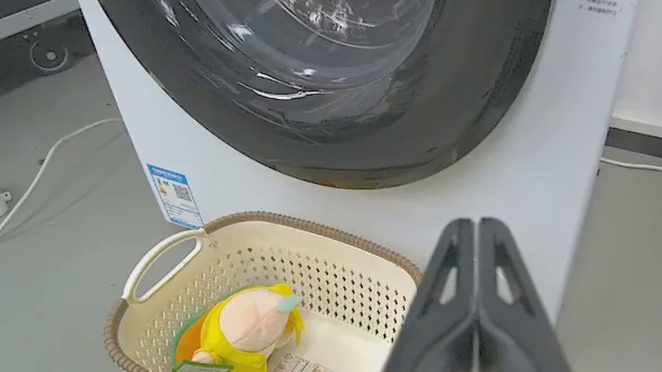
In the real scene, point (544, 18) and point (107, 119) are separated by 108.4 cm, point to point.
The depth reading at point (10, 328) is 80.7 cm.
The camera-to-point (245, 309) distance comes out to 58.8 cm.
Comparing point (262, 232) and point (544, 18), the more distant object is point (262, 232).
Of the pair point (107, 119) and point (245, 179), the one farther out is point (107, 119).
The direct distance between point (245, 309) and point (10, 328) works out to 40.3 cm.
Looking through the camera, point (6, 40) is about 146.6 cm away.
